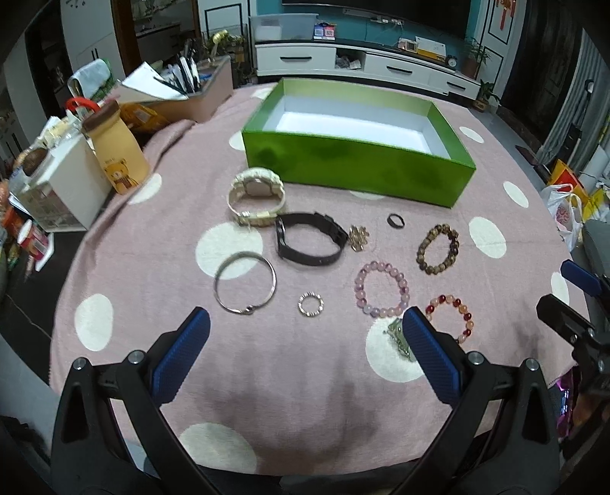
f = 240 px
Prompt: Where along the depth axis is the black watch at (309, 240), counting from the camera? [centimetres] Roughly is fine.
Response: That's 24 centimetres.

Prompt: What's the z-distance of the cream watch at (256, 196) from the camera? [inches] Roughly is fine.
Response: Roughly 11 inches from the viewpoint.

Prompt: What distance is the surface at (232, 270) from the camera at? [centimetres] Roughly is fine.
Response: Somewhere near 22 centimetres.

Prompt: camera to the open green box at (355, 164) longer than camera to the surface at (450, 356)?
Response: yep

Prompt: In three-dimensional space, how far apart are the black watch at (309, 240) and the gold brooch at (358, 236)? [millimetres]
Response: Just about 51 millimetres.

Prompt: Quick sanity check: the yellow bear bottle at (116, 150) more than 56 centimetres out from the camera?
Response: nope

